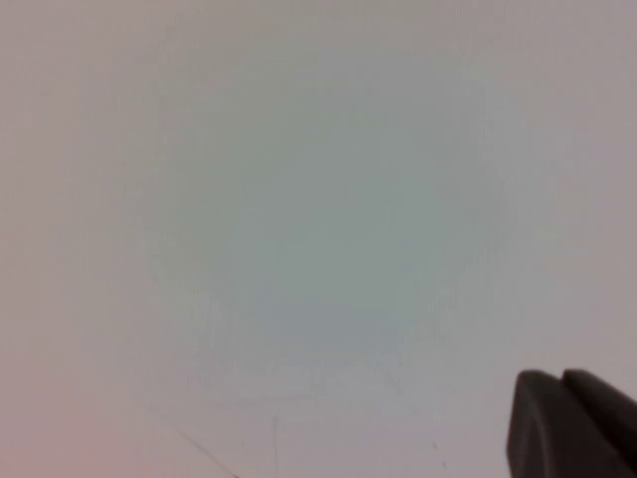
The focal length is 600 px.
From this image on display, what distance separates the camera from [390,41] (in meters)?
0.388

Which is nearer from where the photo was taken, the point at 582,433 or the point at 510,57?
the point at 582,433

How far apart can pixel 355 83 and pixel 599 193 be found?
17.1cm

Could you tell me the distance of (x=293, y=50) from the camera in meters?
0.391

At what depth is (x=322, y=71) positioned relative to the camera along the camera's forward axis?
39.1cm

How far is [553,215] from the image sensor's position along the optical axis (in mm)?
390

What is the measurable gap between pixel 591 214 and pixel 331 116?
0.178 metres

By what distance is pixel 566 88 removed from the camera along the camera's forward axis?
0.383 meters

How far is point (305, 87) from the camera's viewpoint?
39.3 cm

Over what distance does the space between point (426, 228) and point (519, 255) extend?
0.062 metres

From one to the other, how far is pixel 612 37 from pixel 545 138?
0.073m

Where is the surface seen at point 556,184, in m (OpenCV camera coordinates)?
(0.153, -0.043, 0.388)

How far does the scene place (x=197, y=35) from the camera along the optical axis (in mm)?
393

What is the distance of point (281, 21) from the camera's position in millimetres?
390

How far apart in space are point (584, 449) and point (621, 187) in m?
0.346

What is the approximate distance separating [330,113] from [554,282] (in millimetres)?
182

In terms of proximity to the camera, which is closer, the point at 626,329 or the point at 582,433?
the point at 582,433

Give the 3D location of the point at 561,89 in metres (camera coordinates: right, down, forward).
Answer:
(0.154, -0.103, 0.383)

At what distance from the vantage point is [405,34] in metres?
0.387

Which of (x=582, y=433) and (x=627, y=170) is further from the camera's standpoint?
(x=627, y=170)

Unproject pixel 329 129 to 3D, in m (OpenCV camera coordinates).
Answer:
(0.009, -0.080, 0.394)
